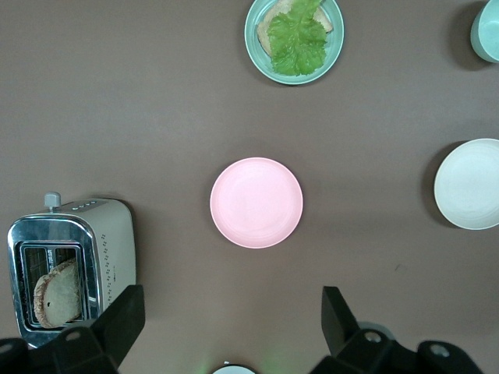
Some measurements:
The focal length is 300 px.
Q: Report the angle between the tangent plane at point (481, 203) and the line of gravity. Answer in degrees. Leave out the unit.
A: 86
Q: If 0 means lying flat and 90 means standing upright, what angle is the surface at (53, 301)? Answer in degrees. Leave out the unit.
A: 66
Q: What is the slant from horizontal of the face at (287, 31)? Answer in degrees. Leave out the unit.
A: 8
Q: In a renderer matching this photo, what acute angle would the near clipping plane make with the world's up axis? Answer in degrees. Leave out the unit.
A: 82
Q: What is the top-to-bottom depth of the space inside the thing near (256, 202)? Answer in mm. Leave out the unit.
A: 15
